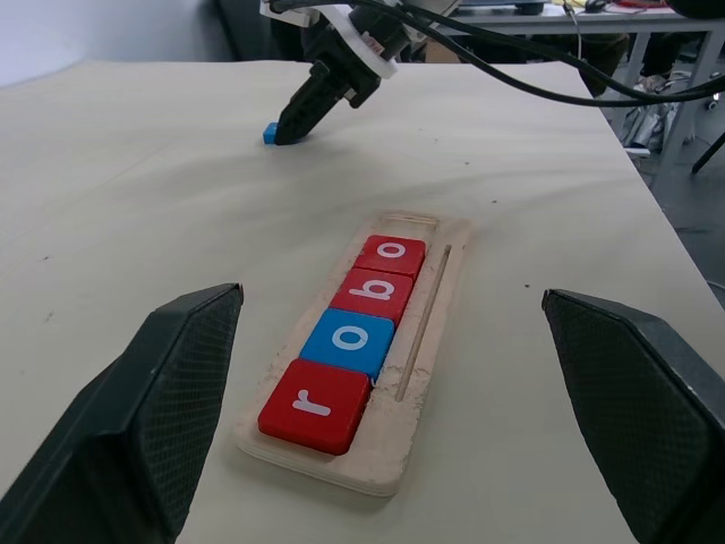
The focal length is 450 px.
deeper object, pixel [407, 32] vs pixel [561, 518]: pixel [407, 32]
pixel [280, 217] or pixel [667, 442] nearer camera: pixel [667, 442]
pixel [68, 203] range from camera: 12.7 inches
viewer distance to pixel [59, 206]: 12.6 inches
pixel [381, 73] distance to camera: 13.2 inches
